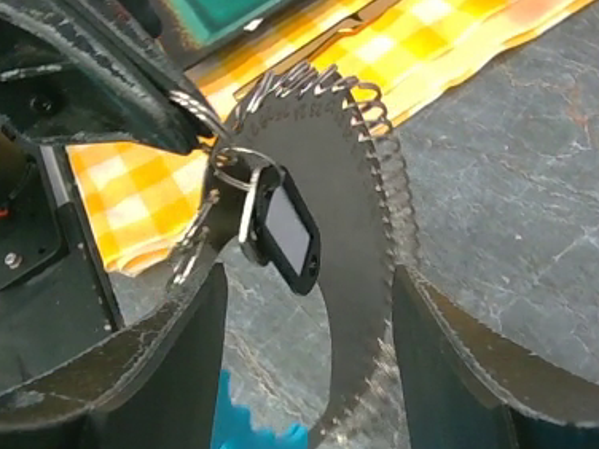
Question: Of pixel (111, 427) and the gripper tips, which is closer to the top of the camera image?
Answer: the gripper tips

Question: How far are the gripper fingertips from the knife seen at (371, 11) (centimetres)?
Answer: 36.6 centimetres

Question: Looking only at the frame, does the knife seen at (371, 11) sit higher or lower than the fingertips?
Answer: higher

